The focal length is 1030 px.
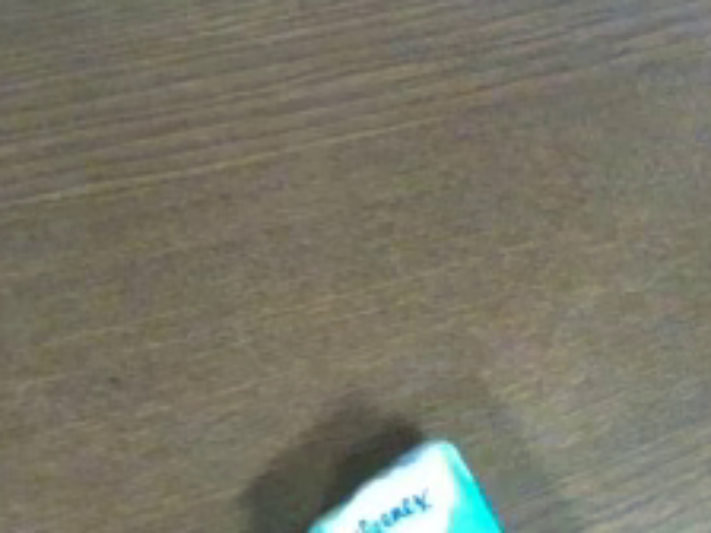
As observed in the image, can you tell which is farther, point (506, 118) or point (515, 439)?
point (506, 118)

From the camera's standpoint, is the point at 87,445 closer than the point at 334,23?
Yes

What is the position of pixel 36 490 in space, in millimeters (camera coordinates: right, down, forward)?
(-101, 71, 337)

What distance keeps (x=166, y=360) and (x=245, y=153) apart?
7.6 centimetres

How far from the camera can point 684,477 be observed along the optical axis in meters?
0.347

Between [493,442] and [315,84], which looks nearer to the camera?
[493,442]

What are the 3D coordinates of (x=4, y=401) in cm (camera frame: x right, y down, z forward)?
(-11.4, 4.3, 34.2)

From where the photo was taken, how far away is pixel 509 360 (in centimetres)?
35.3

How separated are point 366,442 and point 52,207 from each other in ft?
0.438

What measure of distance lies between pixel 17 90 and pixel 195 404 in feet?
0.420

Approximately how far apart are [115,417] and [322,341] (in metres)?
0.072

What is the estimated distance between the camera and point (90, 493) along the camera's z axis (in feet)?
1.106

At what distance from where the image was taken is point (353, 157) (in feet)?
1.199

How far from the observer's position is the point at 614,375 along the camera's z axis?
1.160 ft

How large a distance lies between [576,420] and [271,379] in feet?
0.339

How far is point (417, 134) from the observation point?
369 mm

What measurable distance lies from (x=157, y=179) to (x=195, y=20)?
0.202 ft

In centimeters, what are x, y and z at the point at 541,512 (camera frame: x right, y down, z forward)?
(6.1, 8.1, 34.2)

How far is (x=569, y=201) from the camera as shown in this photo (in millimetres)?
366

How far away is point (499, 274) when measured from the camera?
1.178 ft

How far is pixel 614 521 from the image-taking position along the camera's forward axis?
0.343m
